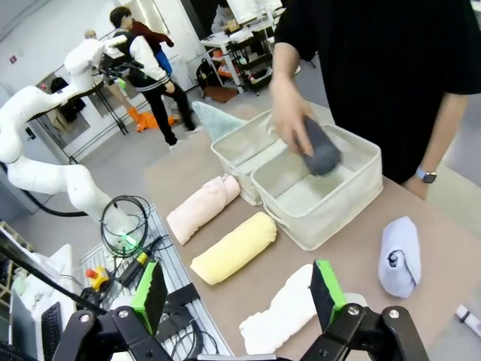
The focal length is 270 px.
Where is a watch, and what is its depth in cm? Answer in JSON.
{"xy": [428, 177], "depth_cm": 63.7}
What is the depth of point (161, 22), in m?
3.635
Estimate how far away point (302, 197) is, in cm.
75.8
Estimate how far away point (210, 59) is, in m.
3.603
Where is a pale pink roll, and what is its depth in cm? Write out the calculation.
Pixel: (206, 203)
Edges: (173, 231), (233, 178)
Size in pixels = sqrt((233 - 173)^2 + (231 - 178)^2) = 80 px
Physical size: about 24.2 cm
Distance = focal length * physical size / size in pixels = 270 * 24.2 / 80 = 81.7 cm
